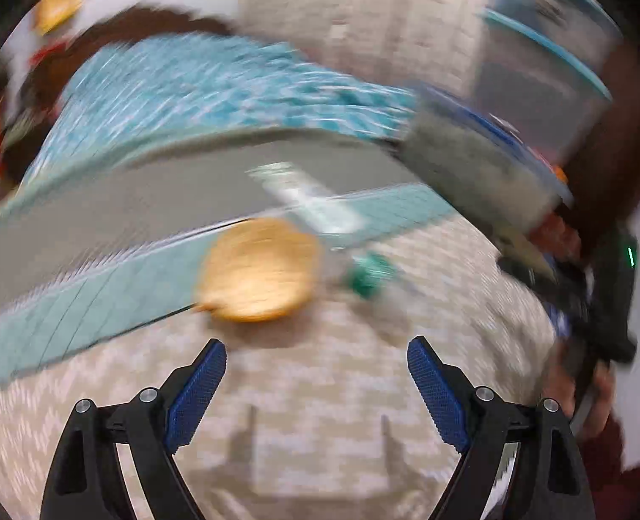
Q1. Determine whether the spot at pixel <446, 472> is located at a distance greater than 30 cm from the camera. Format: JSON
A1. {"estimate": false}

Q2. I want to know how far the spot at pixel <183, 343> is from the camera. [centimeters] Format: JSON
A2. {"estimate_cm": 16.7}

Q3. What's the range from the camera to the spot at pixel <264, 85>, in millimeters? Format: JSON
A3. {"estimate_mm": 732}

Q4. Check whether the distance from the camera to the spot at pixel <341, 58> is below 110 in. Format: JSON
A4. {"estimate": true}

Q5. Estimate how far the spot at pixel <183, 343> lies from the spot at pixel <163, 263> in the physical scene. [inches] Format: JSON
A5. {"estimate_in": 3.4}

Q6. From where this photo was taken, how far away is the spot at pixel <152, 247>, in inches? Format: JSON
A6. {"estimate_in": 8.7}

